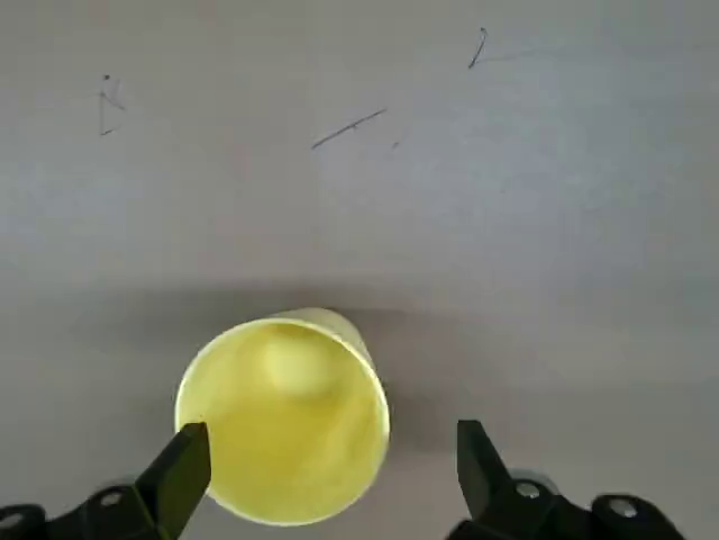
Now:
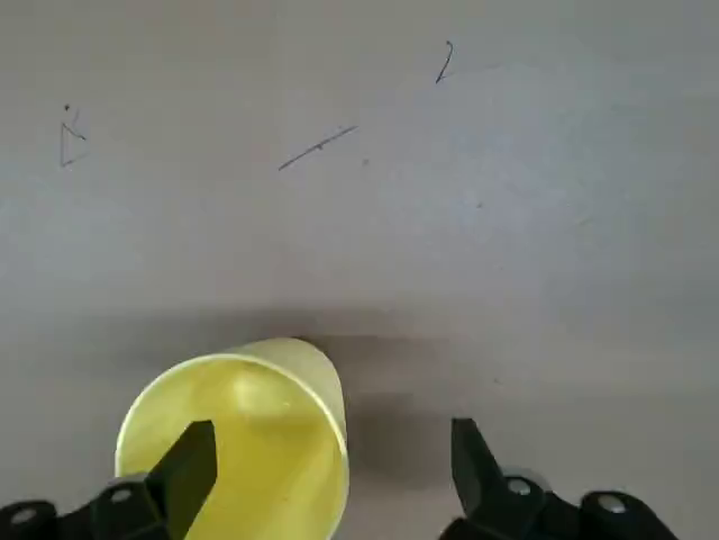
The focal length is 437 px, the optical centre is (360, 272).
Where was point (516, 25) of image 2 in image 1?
[548, 16]
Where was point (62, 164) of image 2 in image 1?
[100, 134]
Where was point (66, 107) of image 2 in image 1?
[107, 77]
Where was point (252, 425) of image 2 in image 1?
[278, 389]
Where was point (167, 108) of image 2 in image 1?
[204, 83]
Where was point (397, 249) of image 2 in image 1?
[420, 229]
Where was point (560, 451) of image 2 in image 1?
[561, 424]
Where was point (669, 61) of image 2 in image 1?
[694, 58]
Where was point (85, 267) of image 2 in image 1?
[121, 234]
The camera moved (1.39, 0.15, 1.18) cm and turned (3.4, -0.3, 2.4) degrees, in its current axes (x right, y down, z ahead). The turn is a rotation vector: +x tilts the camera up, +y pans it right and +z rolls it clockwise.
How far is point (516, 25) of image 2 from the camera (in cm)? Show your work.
Match in image 1: (548, 16)
Lens distortion: small
With the camera's turn undone = (548, 16) rotated by (-3.4, 0.3, -2.4) degrees = (535, 42)
Disparity in x = 535 - 516 = 19 px
Pixels from centre = 535 - 360 = 175 px
Depth = (focal length * move right - pixels from centre * move ahead) / disparity = (437 * 1.39 - 175 * 1.18) / 19 = (607.43 - 206.5) / 19 = 400.93 / 19 = 21.1 cm
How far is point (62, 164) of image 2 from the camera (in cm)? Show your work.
Match in image 1: (100, 134)
Lens distortion: small
With the camera's turn undone = (100, 134) rotated by (-3.4, 0.3, -2.4) degrees = (102, 173)
Disparity in x = 102 - 62 = 40 px
Pixels from centre = 102 - 360 = -258 px
Depth = (focal length * move right - pixels from centre * move ahead) / disparity = (437 * 1.39 - (-258) * 1.18) / 40 = (607.43 - (-304.44)) / 40 = 911.87 / 40 = 22.8 cm
